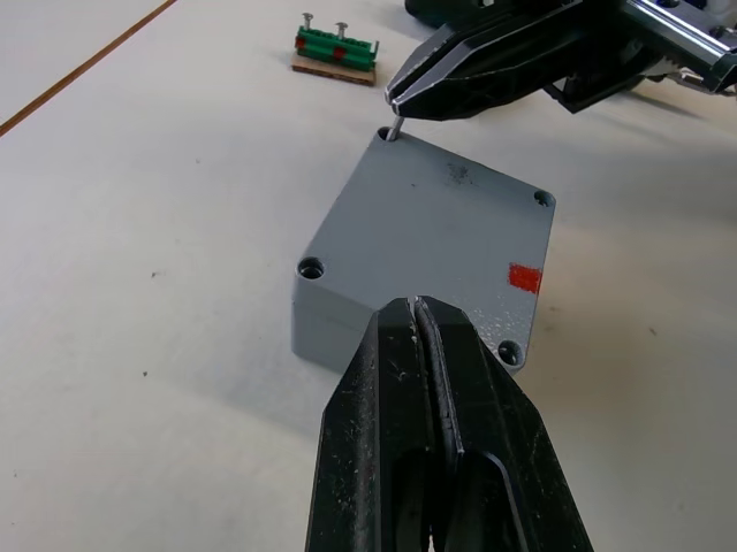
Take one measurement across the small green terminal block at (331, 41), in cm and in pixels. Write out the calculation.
Real size ≈ 4.7 cm
Endpoints: (298, 33), (376, 54)
Apparent size = √((376 − 298)² + (54 − 33)²) = 81 px
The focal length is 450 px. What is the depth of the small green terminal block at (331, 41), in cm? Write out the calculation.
Depth = focal length × real size ÷ apparent size = 450 × 4.7 ÷ 81 = 26.1 cm
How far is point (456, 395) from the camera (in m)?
0.064
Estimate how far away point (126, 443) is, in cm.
14.5
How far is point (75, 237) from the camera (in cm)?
17.9
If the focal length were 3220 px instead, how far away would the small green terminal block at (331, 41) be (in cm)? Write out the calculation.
Depth = focal length × real size ÷ apparent size = 3220 × 4.7 ÷ 81 = 186.8 cm
